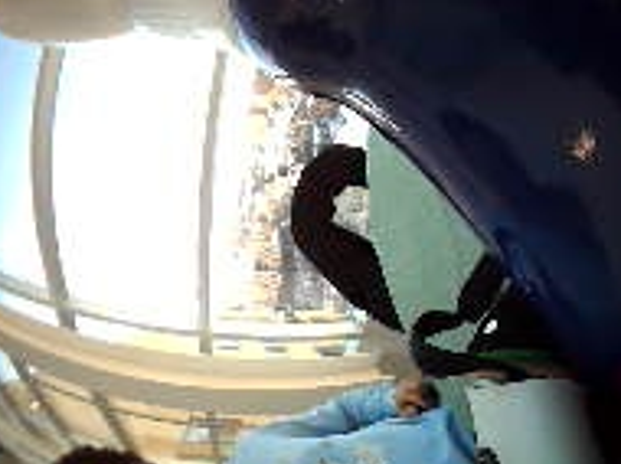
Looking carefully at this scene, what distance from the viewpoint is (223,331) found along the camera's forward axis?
1.768m

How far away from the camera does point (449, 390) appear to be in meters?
0.282

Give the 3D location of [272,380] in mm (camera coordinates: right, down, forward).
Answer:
(-232, 941, 1466)

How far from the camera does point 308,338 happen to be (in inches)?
75.08

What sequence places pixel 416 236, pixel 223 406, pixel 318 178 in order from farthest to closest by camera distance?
pixel 223 406 → pixel 318 178 → pixel 416 236

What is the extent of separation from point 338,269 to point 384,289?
0.159 m

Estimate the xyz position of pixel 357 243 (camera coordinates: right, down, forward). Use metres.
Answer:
(0.158, 0.039, 0.838)

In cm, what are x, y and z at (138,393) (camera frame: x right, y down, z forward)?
(-99.2, 97.9, 116.0)

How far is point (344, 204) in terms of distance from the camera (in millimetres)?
857

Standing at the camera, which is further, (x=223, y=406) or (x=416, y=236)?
(x=223, y=406)

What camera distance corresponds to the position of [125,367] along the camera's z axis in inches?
48.71

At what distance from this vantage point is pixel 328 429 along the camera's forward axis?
0.539m

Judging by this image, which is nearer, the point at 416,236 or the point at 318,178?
the point at 416,236

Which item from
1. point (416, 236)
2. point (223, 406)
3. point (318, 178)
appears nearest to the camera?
point (416, 236)

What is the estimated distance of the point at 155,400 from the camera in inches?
46.56

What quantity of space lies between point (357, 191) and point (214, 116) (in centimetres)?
101.2

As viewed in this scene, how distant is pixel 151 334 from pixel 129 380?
550 millimetres

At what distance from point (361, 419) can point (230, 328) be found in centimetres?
147.3

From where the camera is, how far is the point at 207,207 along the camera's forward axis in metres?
1.429

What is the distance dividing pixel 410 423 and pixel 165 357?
5.126 feet

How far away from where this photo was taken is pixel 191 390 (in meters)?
1.224

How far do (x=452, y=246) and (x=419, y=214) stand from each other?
8.9cm
